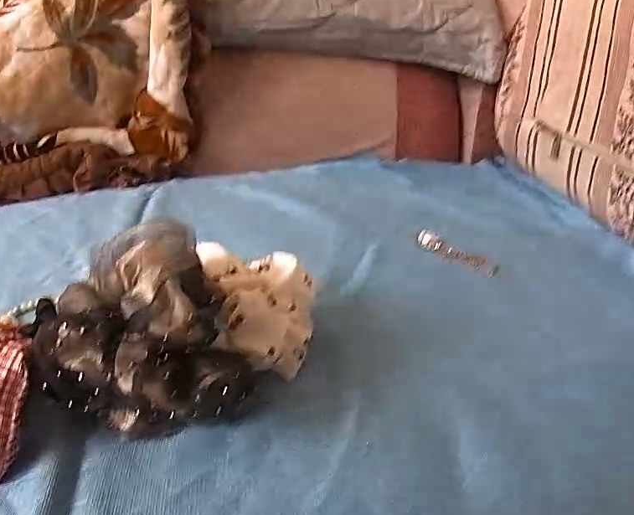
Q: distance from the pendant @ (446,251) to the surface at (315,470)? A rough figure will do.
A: That's roughly 25 cm.
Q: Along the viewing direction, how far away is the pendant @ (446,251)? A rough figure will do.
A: Approximately 41 cm.
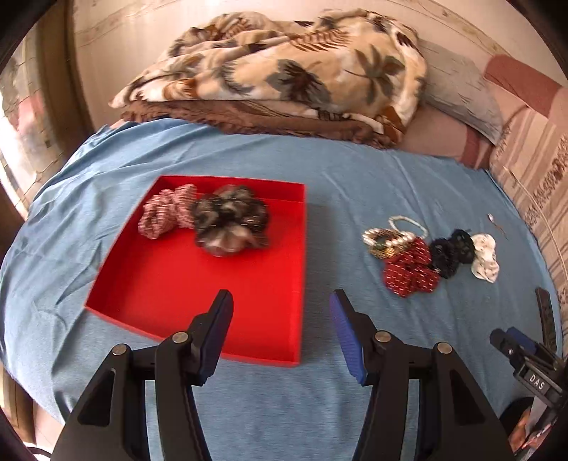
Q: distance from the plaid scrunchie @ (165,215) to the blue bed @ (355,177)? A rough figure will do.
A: That's roughly 33 cm.
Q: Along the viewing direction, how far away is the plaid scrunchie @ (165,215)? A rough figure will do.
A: Approximately 26 cm.
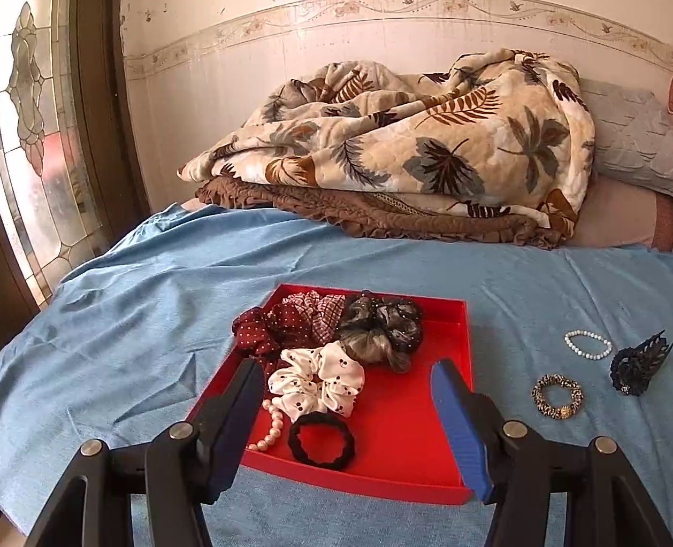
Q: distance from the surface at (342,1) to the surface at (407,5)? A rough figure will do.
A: That's roughly 18 cm.
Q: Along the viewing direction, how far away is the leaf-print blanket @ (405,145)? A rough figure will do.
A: Approximately 54 cm.
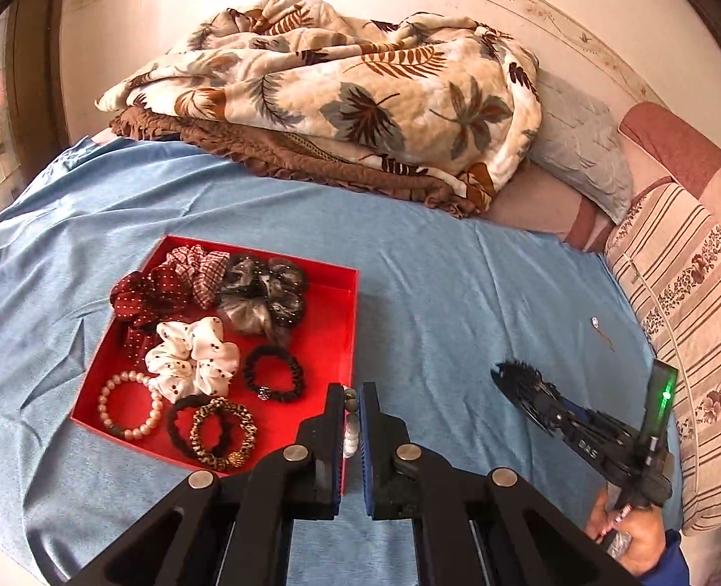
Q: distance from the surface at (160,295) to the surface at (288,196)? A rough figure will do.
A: That's roughly 28 cm.
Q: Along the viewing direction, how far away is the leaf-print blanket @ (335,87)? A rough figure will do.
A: Approximately 41 cm.
